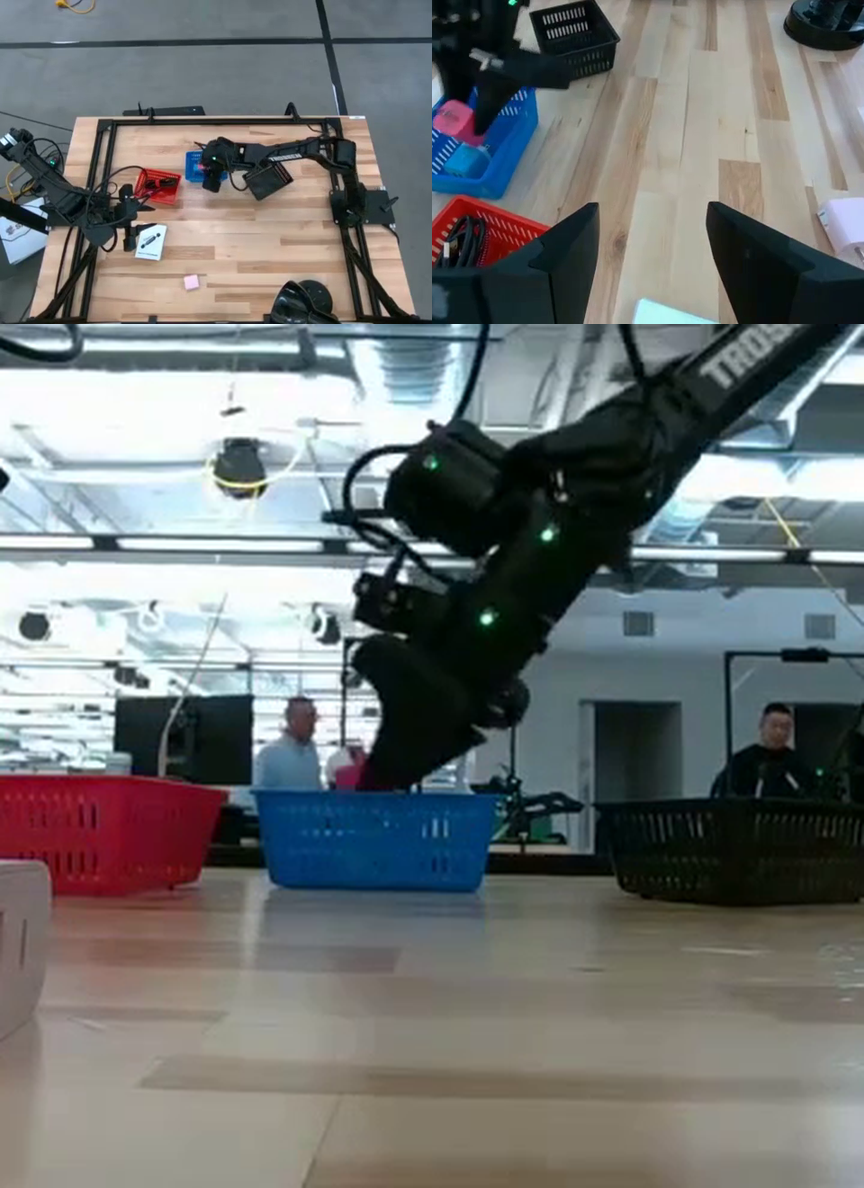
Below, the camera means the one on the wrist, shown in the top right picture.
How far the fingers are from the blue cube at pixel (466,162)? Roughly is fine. 0.28 metres
